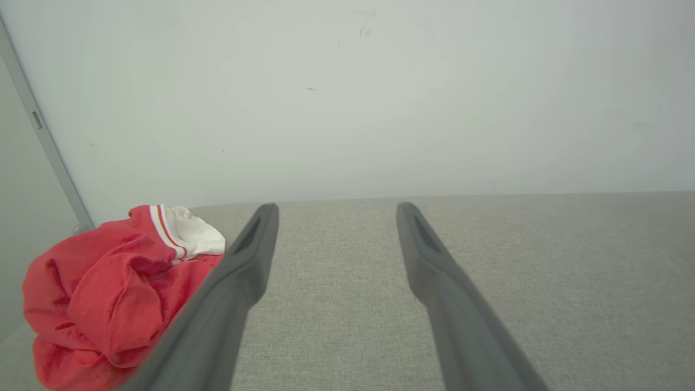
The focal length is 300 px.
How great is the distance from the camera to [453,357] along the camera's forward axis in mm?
62

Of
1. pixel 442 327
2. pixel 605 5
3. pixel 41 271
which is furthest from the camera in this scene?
pixel 605 5

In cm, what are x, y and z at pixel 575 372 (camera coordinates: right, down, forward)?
(16.5, 12.9, 21.1)

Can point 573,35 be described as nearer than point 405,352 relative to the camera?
No

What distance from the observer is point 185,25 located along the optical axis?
54.4 cm

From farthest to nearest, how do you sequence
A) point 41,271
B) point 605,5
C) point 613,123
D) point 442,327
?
1. point 613,123
2. point 605,5
3. point 41,271
4. point 442,327

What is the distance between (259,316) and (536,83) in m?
0.612

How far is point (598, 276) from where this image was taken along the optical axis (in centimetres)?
29.0

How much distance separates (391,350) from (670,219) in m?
0.426

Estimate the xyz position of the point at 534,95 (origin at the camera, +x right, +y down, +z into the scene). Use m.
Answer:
(0.359, -0.192, 0.565)

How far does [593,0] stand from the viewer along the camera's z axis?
49.0cm

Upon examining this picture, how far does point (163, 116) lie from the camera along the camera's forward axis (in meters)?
0.624

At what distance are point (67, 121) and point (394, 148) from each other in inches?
28.56

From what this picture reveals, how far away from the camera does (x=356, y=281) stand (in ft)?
1.017

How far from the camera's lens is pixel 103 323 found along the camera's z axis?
204mm

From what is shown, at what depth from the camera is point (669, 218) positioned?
379 millimetres

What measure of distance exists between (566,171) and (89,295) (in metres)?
0.785

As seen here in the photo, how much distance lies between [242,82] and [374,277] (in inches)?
18.67

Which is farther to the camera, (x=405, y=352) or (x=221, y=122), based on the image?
(x=221, y=122)

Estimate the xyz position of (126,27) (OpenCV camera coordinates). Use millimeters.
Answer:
(-422, -321, 549)

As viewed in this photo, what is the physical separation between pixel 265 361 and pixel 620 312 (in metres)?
0.305

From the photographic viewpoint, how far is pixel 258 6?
20.68 inches

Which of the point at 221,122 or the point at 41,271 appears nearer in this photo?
the point at 41,271
